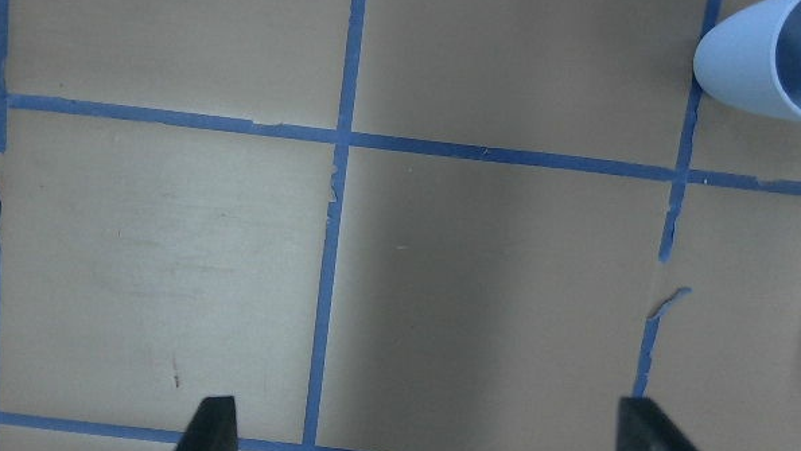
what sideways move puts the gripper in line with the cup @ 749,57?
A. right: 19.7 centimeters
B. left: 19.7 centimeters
A
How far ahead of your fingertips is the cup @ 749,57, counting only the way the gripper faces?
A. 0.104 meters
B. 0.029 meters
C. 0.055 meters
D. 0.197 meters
D
